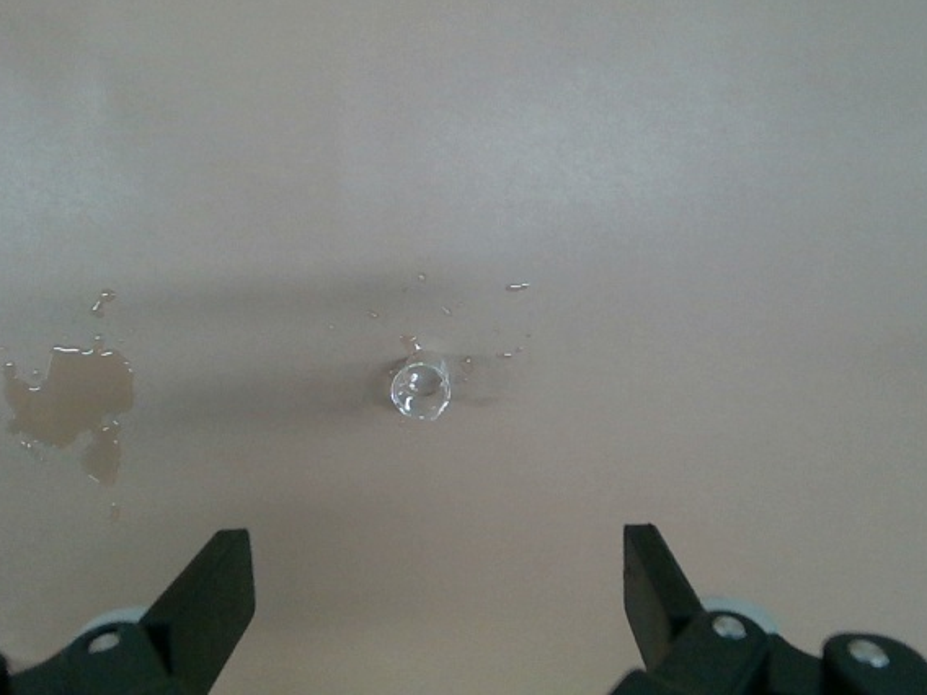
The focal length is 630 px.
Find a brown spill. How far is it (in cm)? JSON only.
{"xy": [84, 389], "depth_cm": 59.4}
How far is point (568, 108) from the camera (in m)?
0.574
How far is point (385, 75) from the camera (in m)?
0.565
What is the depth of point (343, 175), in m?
0.575
